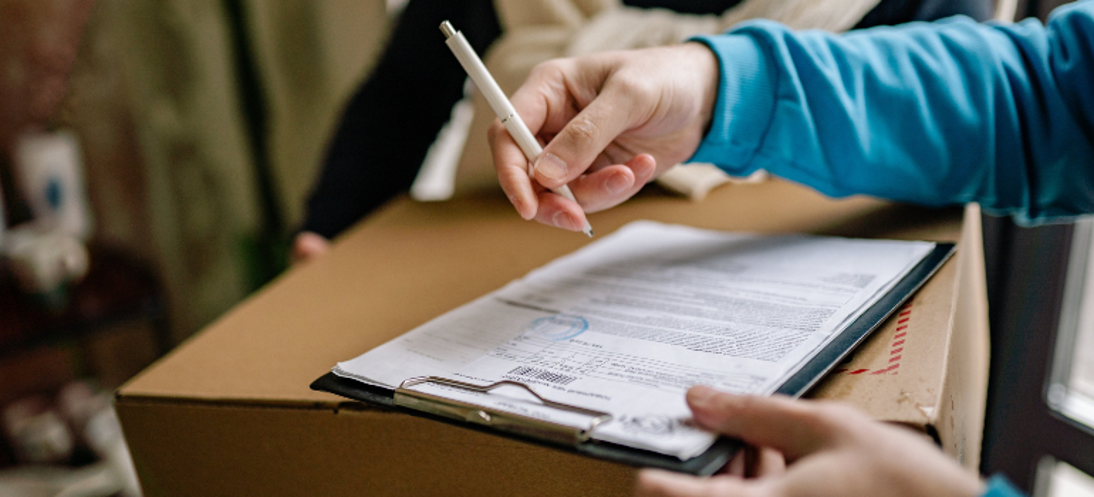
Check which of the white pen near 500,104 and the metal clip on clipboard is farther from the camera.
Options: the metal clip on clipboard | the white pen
the white pen

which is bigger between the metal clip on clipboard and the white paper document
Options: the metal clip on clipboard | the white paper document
the white paper document

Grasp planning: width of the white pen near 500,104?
0.010 m

